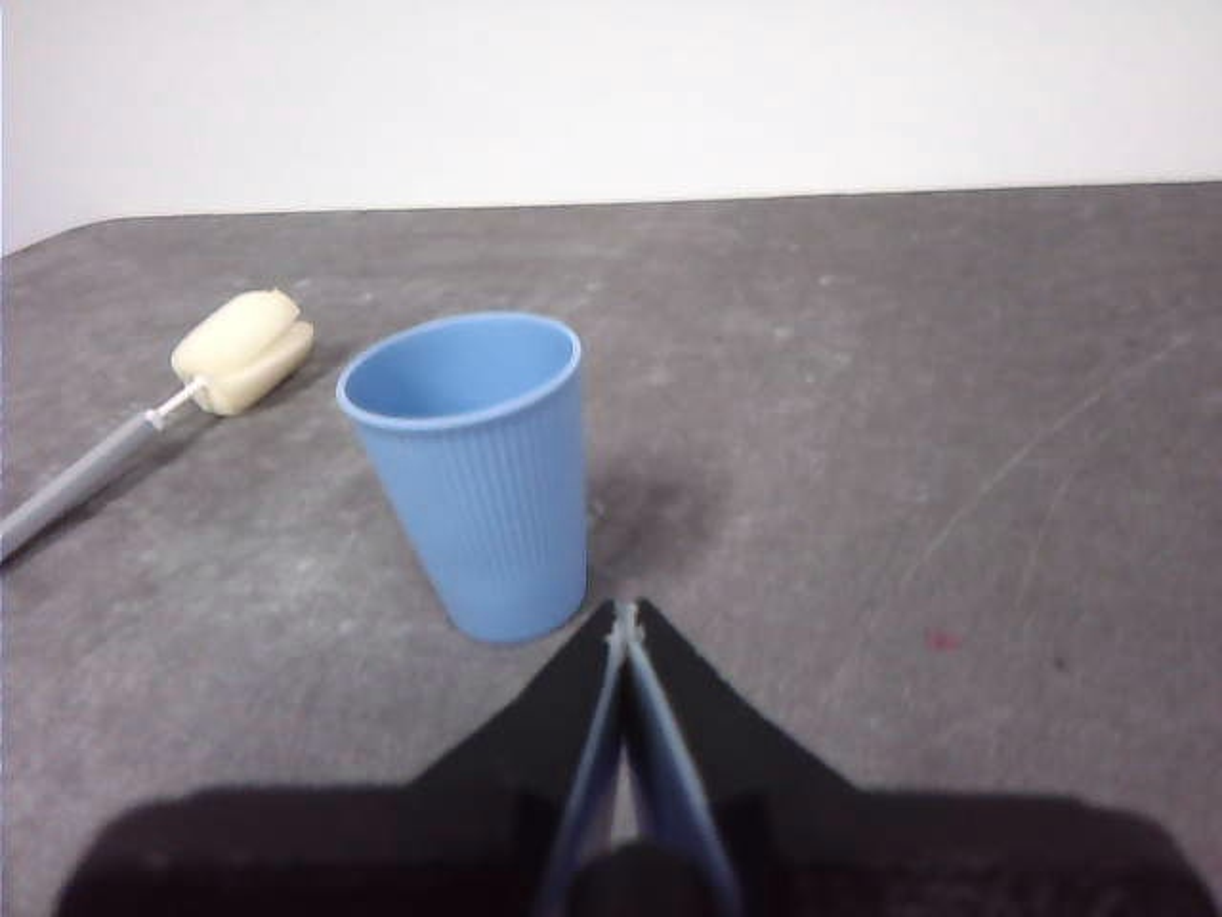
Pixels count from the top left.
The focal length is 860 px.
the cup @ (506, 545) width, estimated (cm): 7
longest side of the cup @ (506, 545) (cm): 12
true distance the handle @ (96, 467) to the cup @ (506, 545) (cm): 29
